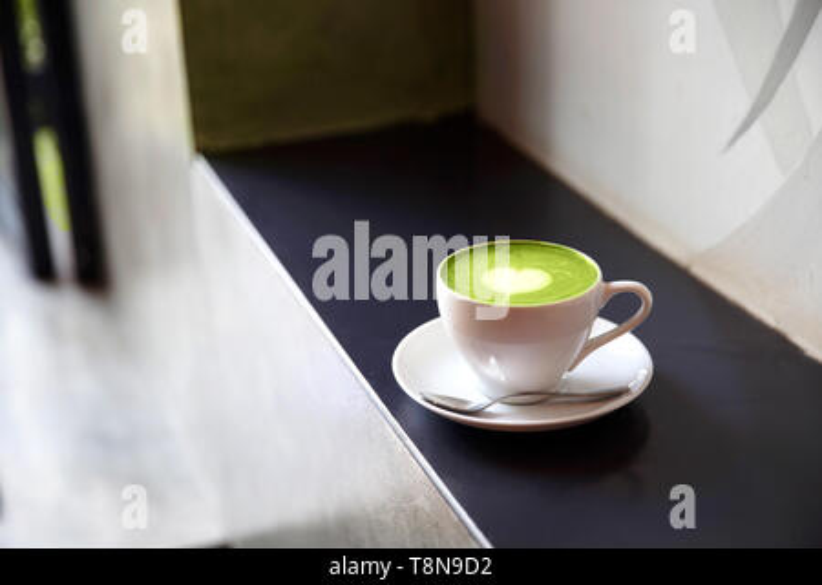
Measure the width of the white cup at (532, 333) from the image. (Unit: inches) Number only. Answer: 3.7
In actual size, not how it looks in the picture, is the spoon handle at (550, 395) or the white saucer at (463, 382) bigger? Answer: white saucer
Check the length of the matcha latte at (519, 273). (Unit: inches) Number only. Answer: 3.7
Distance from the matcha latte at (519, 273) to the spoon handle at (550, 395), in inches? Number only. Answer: 3.0
